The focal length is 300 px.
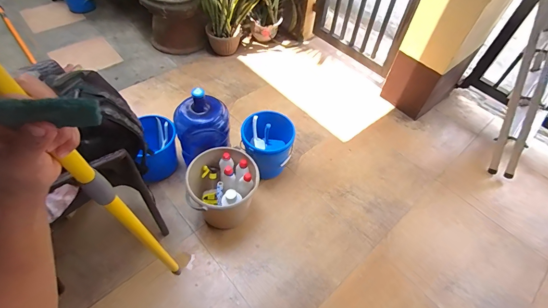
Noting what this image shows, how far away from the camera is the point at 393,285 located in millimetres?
1323

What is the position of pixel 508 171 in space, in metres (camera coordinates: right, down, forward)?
(1.335, 0.099, 1.759)

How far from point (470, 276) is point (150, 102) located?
1.97 m

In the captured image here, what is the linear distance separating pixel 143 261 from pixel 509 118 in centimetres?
201.3

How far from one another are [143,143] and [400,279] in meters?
1.20

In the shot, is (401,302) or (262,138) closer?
(401,302)

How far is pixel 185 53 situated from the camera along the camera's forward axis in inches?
89.37

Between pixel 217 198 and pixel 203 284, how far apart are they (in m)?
0.37

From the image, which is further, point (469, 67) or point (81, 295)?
point (469, 67)

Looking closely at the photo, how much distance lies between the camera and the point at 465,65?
2080mm

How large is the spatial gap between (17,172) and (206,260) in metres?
1.24

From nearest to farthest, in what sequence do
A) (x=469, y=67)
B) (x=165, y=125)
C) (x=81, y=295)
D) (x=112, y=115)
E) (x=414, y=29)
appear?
(x=112, y=115)
(x=81, y=295)
(x=165, y=125)
(x=414, y=29)
(x=469, y=67)

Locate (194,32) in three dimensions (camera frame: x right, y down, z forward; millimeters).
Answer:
(-571, -875, 2144)

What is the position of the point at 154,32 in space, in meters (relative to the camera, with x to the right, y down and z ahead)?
(-0.898, -0.907, 2.216)

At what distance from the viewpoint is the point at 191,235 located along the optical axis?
1.44 metres

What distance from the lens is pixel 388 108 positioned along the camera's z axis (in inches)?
82.58

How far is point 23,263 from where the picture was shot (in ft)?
0.95

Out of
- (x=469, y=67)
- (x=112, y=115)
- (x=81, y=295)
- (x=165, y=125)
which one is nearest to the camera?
(x=112, y=115)

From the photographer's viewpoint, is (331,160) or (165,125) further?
(331,160)

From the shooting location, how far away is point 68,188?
99.8 centimetres

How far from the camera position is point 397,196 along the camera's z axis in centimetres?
161.8

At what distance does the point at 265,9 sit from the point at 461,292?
204.9 centimetres

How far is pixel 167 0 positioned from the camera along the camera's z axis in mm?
1944
